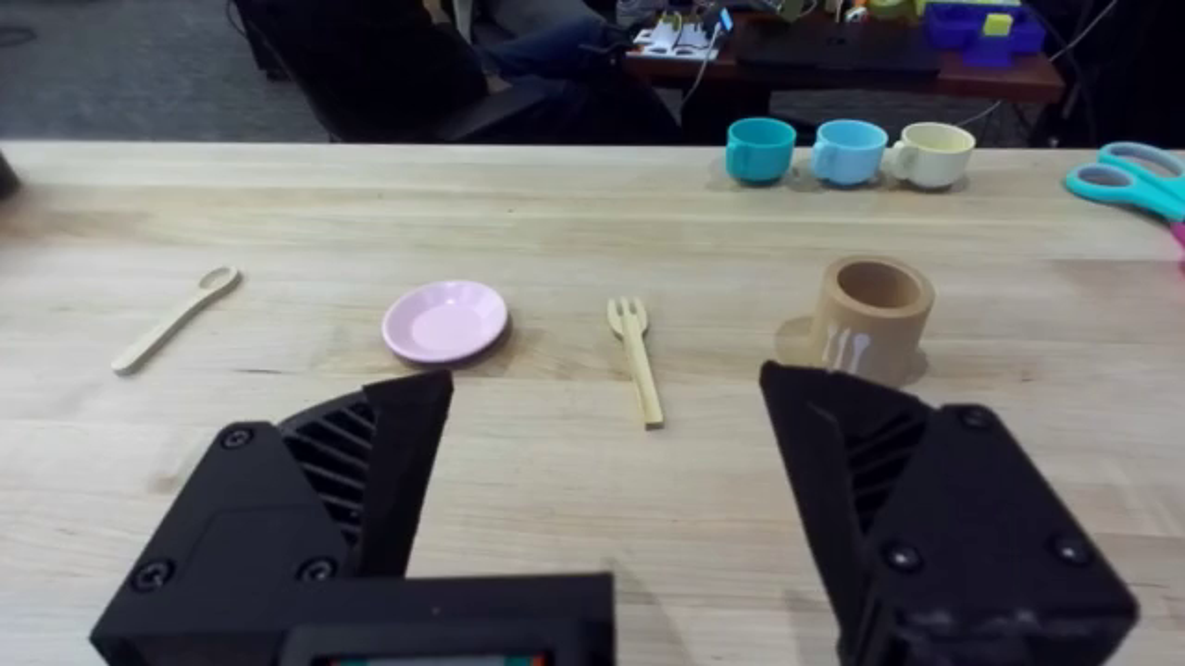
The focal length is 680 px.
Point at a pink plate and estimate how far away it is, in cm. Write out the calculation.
Location: (445, 322)
Edges: (381, 326), (505, 317)
Size in the image = √((505 - 381)² + (326 - 317)²) = 124 px
Real size ≈ 7.8 cm
Depth = focal length × real size / size in the image = 680 × 7.8 / 124 = 42.8 cm
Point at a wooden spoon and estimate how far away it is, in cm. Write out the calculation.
Location: (173, 317)
Edges: (113, 372), (236, 268)
Size in the image = √((236 - 113)² + (372 - 268)²) = 161 px
Real size ≈ 10.9 cm
Depth = focal length × real size / size in the image = 680 × 10.9 / 161 = 46.0 cm
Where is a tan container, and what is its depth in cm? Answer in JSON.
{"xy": [873, 317], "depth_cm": 35.6}
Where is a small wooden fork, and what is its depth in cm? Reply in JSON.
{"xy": [639, 357], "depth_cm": 41.0}
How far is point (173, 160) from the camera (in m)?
0.641
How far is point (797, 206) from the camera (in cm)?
54.9
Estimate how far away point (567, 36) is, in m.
1.534
